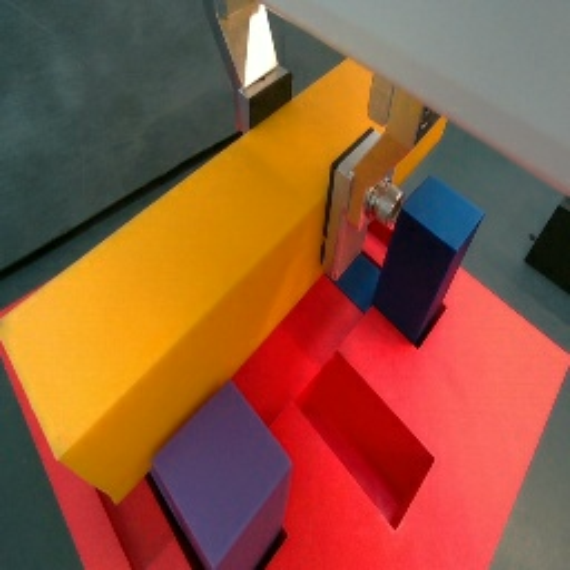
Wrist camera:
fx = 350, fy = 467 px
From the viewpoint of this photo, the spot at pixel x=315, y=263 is 13.4 cm away.
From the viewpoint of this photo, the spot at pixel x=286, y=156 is 12.2 cm away.
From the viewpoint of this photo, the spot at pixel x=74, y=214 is 29.0 cm away.
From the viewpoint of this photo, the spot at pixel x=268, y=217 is 10.8 cm away.
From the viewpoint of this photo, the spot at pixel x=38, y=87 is 27.5 cm away.
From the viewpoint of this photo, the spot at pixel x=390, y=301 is 19.3 cm away.
